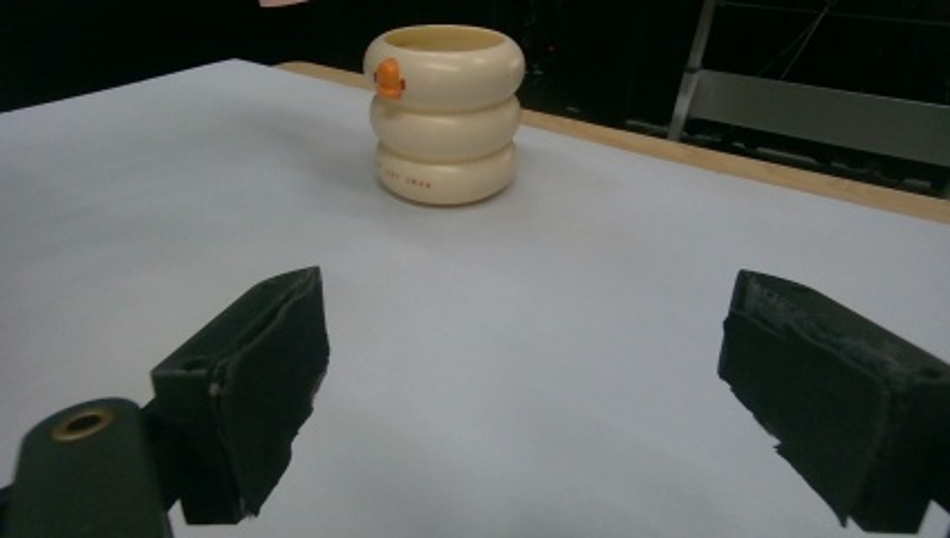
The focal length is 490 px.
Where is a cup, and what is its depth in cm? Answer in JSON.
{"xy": [444, 110], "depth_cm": 29.1}
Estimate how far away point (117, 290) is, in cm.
25.8
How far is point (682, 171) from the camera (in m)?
0.385
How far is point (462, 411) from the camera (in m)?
0.203
